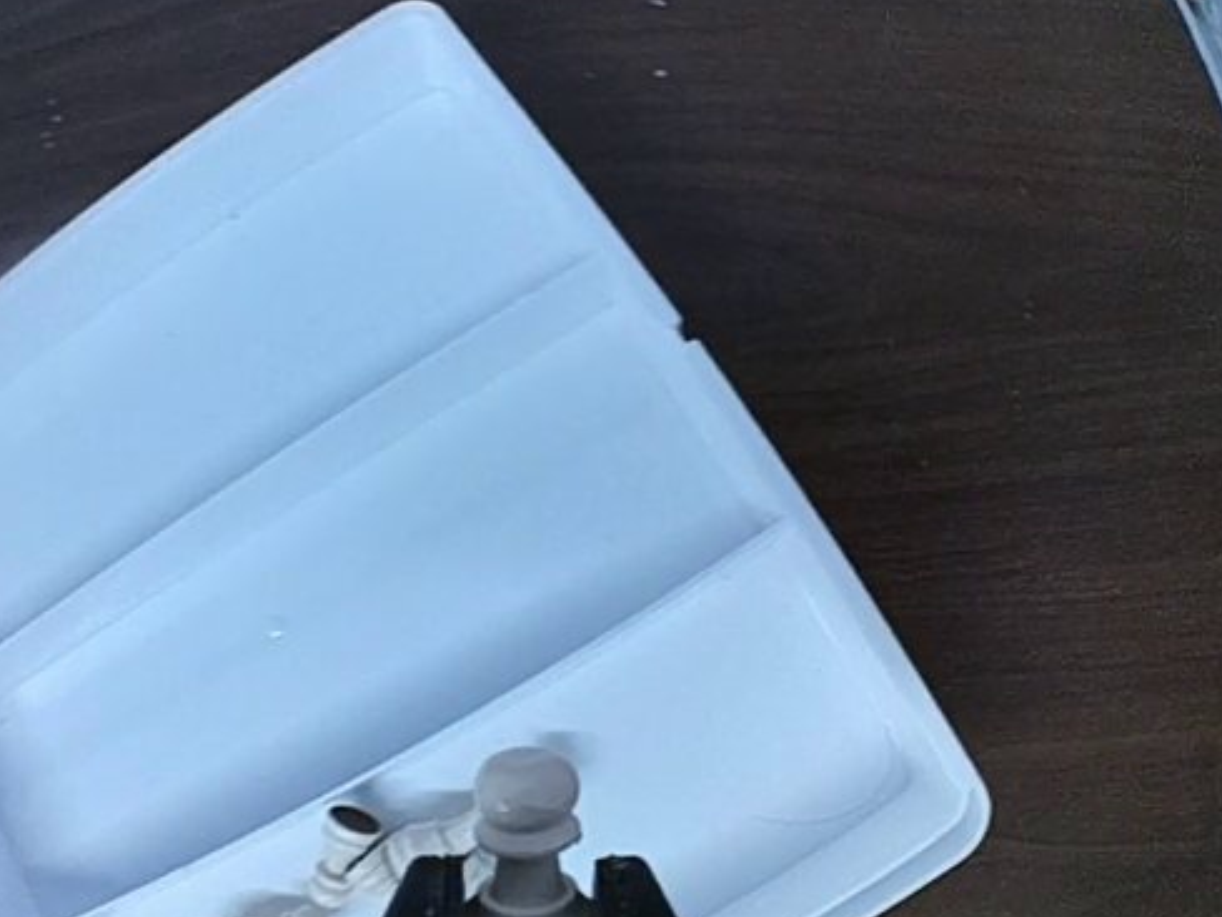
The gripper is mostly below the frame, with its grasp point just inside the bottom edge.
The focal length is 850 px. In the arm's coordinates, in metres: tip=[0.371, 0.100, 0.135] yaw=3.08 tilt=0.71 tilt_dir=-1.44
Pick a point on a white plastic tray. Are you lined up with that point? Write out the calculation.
White plastic tray: pixel (331, 477)
Where the gripper would land if it went straight down: (526, 899)
Offset right in the picture ≈ -0.073 m
Offset up in the picture ≈ 0.086 m
Picture right, in the arm's axes = (cos(yaw), sin(yaw)) = (cos(3.08), sin(3.08)) = (-0.998, 0.062)
Picture up, in the arm's axes = (-sin(yaw), cos(yaw)) = (-0.062, -0.998)
Move = offset right × picture right + offset up × picture up = -0.073 × (-0.998, 0.062) + 0.086 × (-0.062, -0.998) = (0.068, -0.090) m
Target = tip + move = (0.371, 0.100) + (0.068, -0.090) = (0.439, 0.010) m
Distance to move = √(0.068² + (-0.090)²) = 0.113 m
Lined up (within 0.02 m)? 0.113 ≥ 0.02, so no
